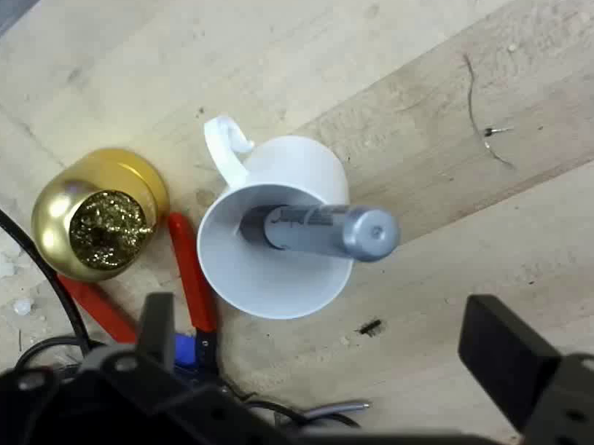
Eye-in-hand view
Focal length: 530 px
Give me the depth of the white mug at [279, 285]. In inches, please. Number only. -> 10.3
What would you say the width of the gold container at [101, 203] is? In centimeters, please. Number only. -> 6.1
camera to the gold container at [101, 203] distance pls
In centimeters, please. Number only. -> 28.7
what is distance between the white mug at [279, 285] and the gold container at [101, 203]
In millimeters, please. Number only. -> 105
